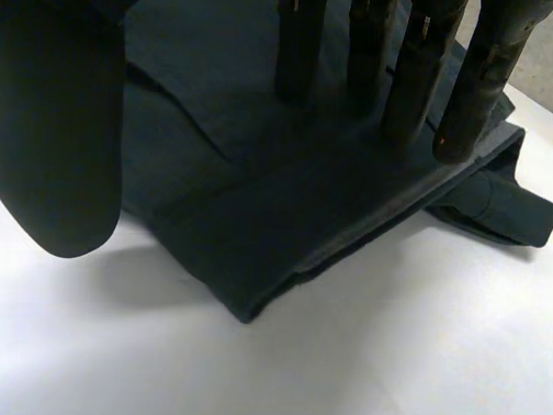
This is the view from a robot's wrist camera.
depth to the spot at [518, 83]: 0.59 meters
camera range to the spot at [494, 290]: 0.19 meters
the spot at [538, 64] depth estimate: 0.57 meters
distance camera to the spot at [509, 287]: 0.19 meters
